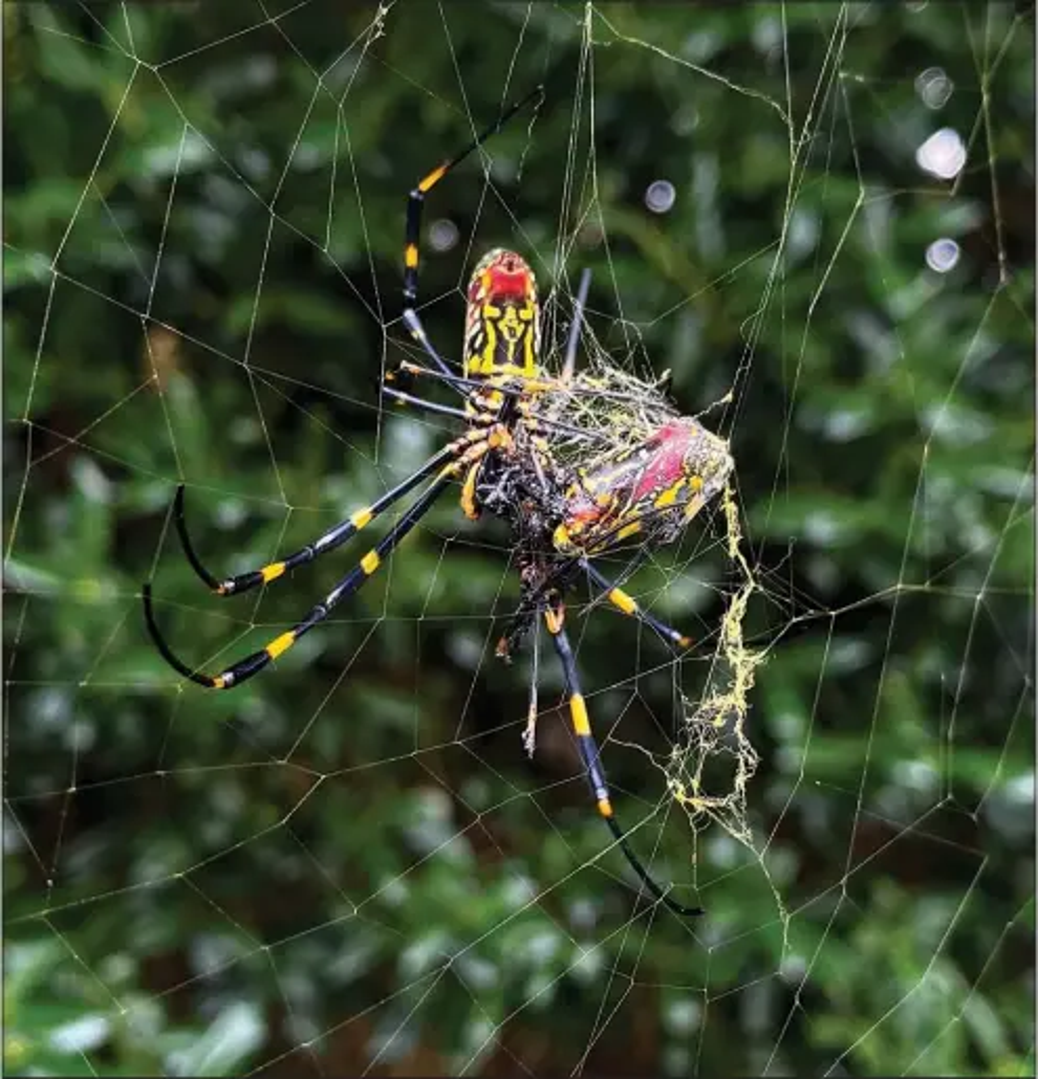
The distance from the camera to the joro spider @ (521, 478) is 15.7cm.
The estimated depth of the spot at pixel (521, 91) from the camera is 19.9cm.
The picture puts the spot at pixel (521, 304) at a depth of 15.9cm.
Seen from the camera, the spot at pixel (114, 145) lies at a depth of 19.1cm.
The distance between the lens and the spot at pixel (328, 26) is 19.9cm.
The spot at pixel (328, 26) lies at a distance from the joro spider @ (521, 478) of about 7.2cm.
